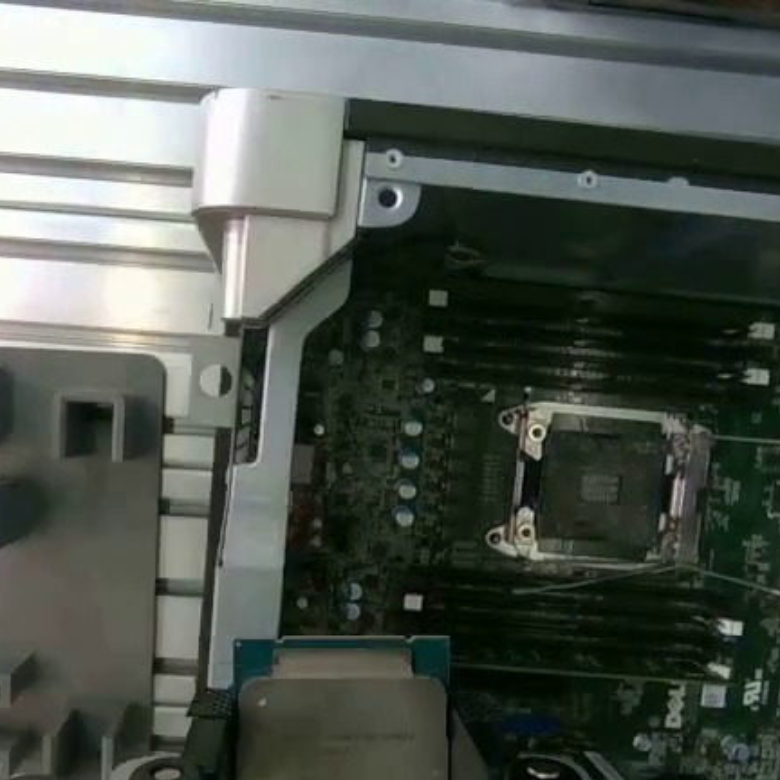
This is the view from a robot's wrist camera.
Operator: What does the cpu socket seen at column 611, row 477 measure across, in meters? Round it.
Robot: Around 0.09 m.
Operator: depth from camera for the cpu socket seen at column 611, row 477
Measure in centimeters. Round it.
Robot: Around 34 cm.
